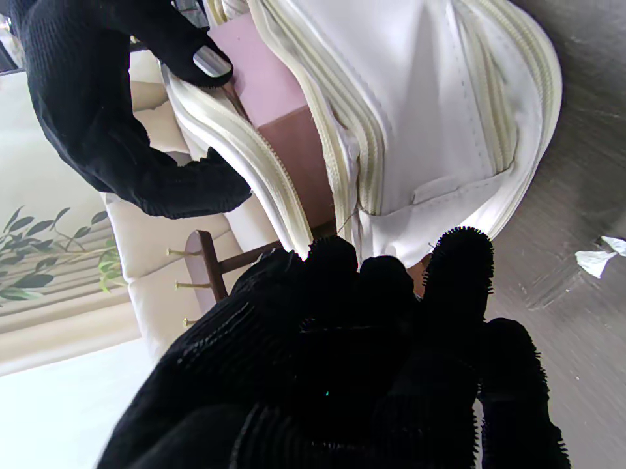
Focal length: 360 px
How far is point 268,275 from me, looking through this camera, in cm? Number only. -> 10.4
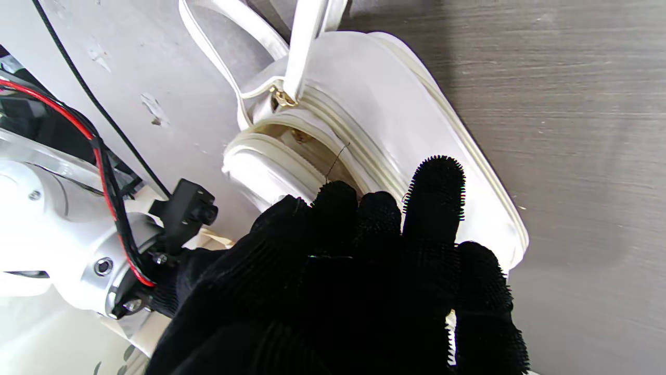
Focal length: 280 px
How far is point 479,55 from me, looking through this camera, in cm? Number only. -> 15.9
